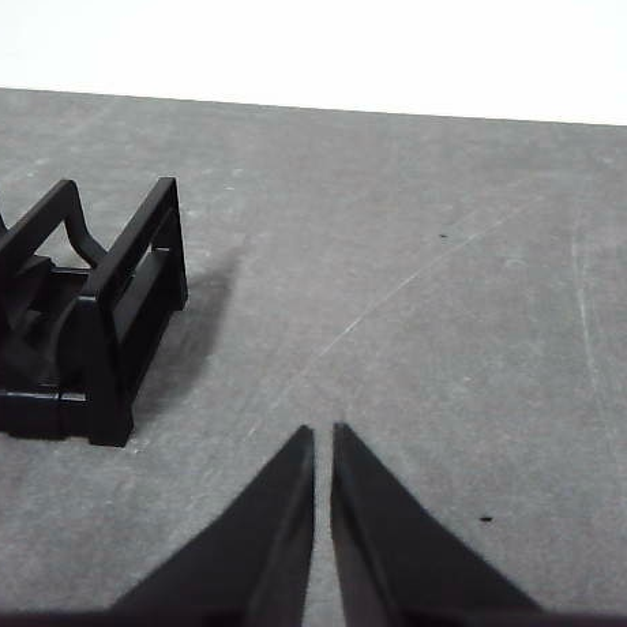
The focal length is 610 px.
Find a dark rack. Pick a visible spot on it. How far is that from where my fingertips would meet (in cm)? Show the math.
Where the fingertips would meet: at (326, 445), depth ≈ 12.3 cm
Dark rack: at (18, 344), depth ≈ 26.4 cm
Ahead = object depth − fingertip depth = 26.4 − 12.3 = 14.1 cm
Right of the fingertips ≈ -13.0 cm
Down from the fingertips ≈ -1.0 cm
Distance = √(ahead² + right² + down²) = √(14.1² + (-13.0)² + (-1.0)²) = 19.2 cm
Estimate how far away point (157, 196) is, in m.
0.302
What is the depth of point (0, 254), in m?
0.249
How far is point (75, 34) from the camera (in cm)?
66.9
